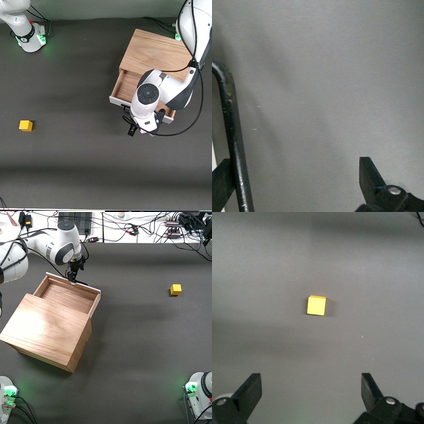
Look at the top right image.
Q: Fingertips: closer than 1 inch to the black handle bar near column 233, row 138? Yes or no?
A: no
